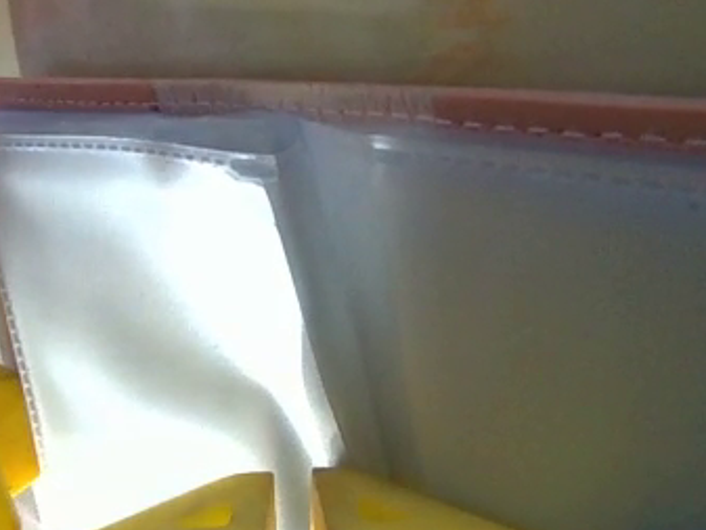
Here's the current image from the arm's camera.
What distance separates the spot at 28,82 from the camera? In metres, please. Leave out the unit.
0.124
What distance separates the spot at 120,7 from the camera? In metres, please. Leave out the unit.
0.106
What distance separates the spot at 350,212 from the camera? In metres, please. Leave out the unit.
0.082
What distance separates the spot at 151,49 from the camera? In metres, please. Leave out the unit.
0.104
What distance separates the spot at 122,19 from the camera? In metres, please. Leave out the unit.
0.107
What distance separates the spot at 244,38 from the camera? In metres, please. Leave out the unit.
0.090
